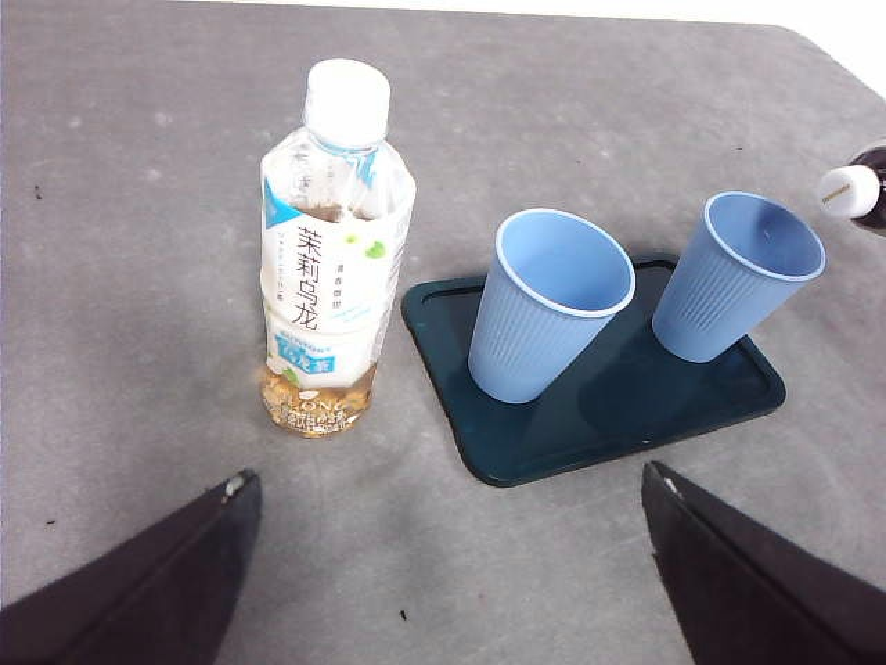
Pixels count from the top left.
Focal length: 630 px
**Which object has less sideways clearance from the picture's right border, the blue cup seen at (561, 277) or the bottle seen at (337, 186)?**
the blue cup

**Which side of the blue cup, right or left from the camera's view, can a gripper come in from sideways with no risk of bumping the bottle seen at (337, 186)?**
right

